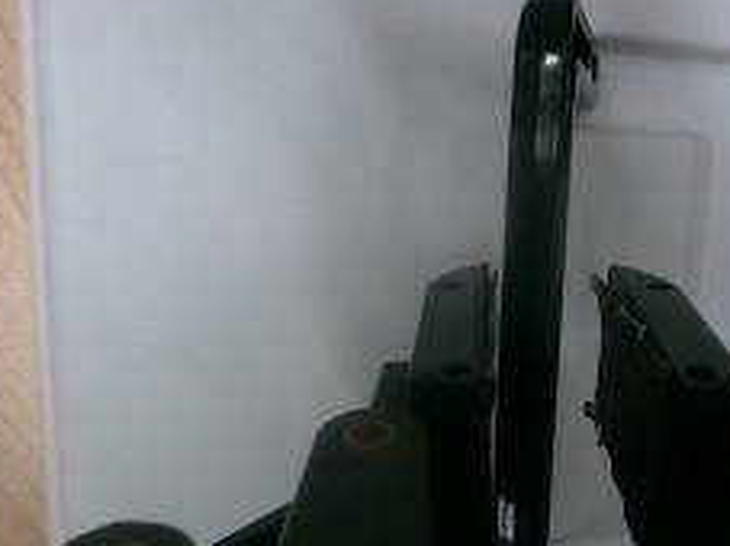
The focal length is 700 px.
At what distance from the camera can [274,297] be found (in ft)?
0.398

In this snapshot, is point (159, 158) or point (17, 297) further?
point (17, 297)

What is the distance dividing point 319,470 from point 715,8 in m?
0.111

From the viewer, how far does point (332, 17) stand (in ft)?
0.374

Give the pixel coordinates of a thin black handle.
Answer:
(538,232)

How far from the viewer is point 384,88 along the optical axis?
0.117 m

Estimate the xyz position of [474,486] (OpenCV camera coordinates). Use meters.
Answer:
(0.012, 0.024, 0.076)

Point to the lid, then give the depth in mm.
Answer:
(249, 152), 117 mm

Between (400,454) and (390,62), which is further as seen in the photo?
(390,62)

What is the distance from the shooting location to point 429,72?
4.60 inches

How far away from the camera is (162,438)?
0.124m

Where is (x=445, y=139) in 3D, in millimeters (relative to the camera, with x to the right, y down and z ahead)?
(14, -23, 119)

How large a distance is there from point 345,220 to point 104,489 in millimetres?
61

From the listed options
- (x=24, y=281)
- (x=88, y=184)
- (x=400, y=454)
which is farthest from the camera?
(x=24, y=281)

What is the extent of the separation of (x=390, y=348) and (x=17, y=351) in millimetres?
75

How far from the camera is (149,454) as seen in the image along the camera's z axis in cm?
12.4

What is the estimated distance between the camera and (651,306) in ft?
0.282

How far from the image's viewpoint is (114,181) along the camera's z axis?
11.6 cm
